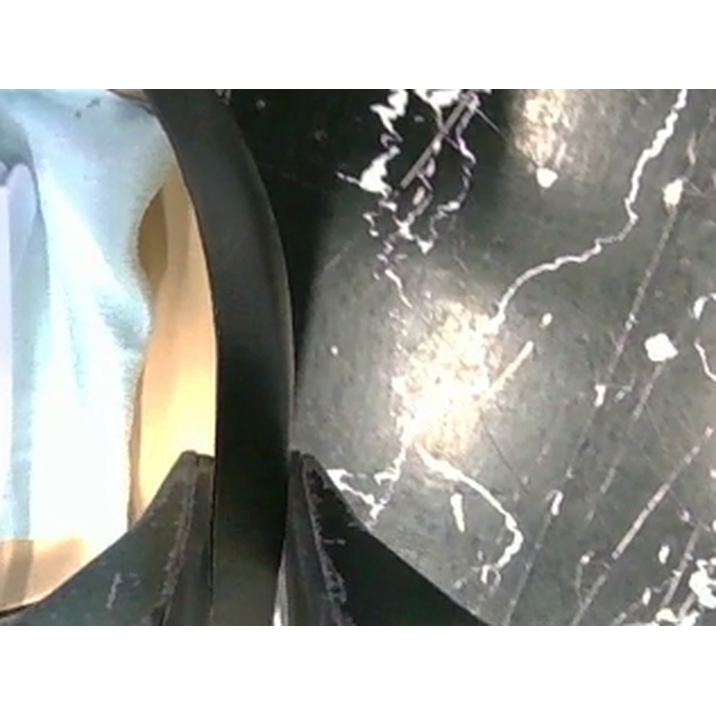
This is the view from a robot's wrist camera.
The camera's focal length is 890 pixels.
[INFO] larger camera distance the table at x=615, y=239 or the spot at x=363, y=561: The table at x=615, y=239
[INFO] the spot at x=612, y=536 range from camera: 0.234 meters
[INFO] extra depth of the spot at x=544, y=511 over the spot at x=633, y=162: 0.038 meters
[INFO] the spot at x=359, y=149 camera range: 0.199 meters
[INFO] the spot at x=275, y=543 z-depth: 0.124 meters
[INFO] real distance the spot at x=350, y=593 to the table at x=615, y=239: 0.136 meters
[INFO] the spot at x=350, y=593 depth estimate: 0.089 meters
